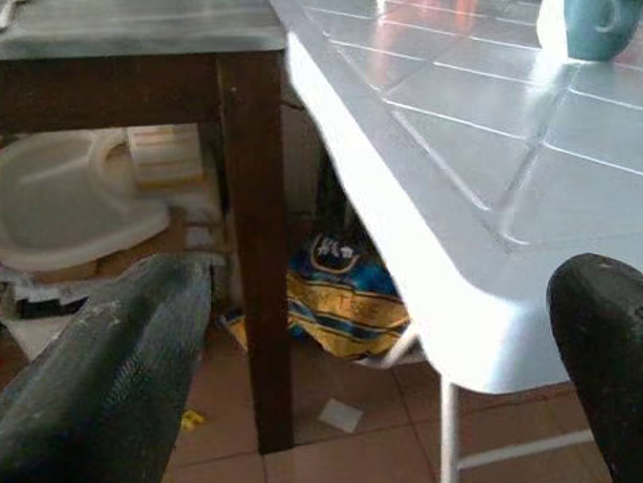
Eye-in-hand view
Looking from the camera, how much further away is point 559,92 than point 526,258? Give it in m. No need to be exact.
0.17 m.

Tell which is farther away: point 510,174 or point 416,109.
Point 416,109.

Tell me which of point 465,156 and point 413,225 is more distant from the lens.
Point 465,156.

